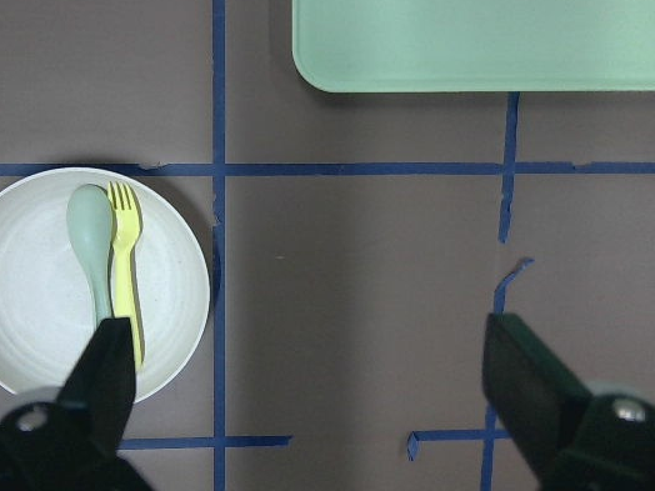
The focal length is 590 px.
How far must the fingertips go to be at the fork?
From the end effector fingertips to the fork it is 32.5 cm.
